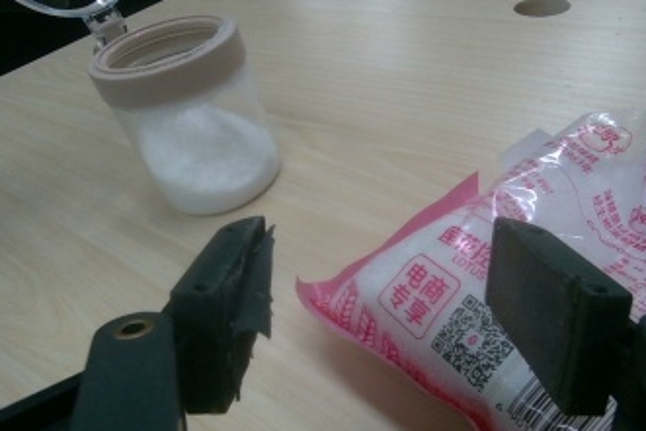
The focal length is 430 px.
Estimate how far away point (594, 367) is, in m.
0.069
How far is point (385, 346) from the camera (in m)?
0.148
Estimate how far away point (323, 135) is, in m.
0.297
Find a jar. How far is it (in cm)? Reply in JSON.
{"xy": [168, 73], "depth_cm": 19.2}
